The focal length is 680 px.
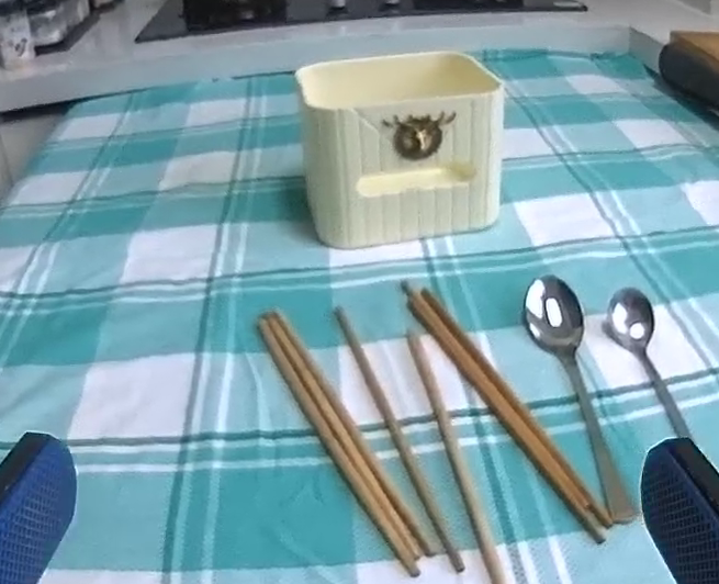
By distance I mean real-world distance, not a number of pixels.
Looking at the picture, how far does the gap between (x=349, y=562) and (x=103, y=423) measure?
18.7cm

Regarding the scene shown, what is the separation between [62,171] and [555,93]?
63.0 centimetres

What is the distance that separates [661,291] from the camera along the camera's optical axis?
491mm

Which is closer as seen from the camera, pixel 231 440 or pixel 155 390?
pixel 231 440

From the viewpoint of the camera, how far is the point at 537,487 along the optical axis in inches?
13.89

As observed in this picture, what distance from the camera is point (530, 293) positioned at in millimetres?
467

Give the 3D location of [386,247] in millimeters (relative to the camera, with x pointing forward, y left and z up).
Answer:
(561, -23, 37)

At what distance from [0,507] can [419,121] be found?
46.2 cm

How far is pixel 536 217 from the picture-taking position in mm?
590

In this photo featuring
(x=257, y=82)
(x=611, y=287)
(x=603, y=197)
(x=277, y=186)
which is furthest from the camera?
(x=257, y=82)

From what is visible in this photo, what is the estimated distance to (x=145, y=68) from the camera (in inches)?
36.07

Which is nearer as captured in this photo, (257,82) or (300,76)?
(300,76)

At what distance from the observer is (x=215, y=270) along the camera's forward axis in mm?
545

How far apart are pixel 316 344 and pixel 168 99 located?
1.907ft

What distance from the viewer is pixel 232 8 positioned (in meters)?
1.091

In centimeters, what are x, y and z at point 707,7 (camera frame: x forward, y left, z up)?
(102.9, -63.1, 50.4)

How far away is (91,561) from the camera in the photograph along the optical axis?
0.320 meters

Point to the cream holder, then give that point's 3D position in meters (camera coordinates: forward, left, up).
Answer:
[401, 145], at (0.514, -0.032, 0.113)
